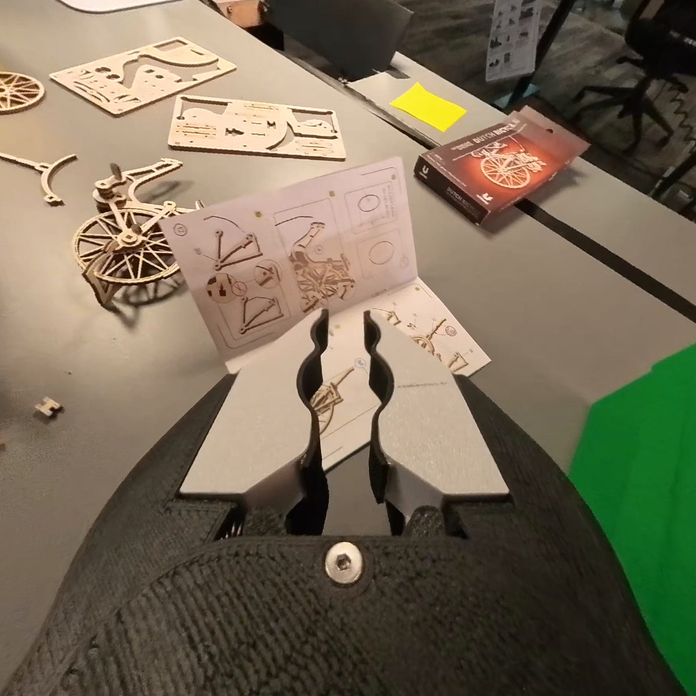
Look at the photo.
farther of the dark red box seen at (506, 167) and the green bin seen at (658, 476)	the dark red box
farther of the instruction booklet seen at (296, 258) and the loose spoked wheel seen at (1, 91)	the loose spoked wheel
farther of the grey worktop seen at (481, 291) and the yellow note seen at (428, 106)	the yellow note
farther of the partly built wooden bicycle model seen at (125, 245) and the spot at pixel (301, 461)	the partly built wooden bicycle model seen at (125, 245)
